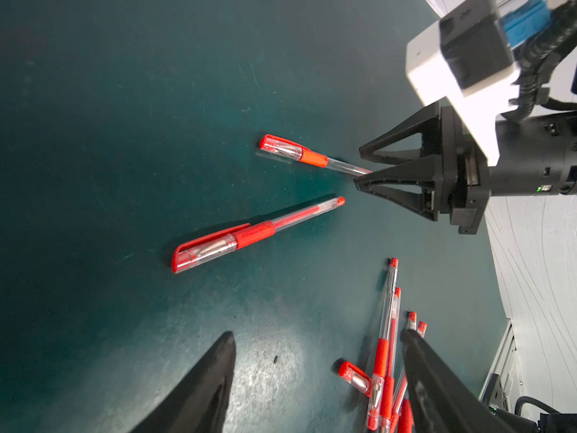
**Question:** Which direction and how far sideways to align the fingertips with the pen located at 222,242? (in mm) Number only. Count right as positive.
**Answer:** -59

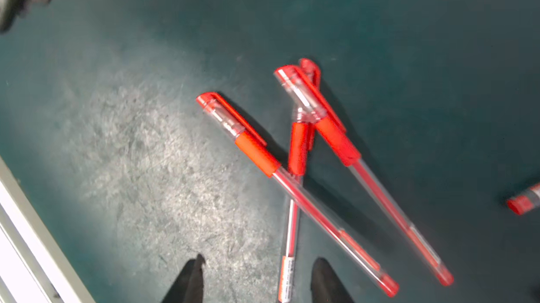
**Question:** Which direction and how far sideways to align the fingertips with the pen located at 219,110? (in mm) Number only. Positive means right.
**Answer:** -20

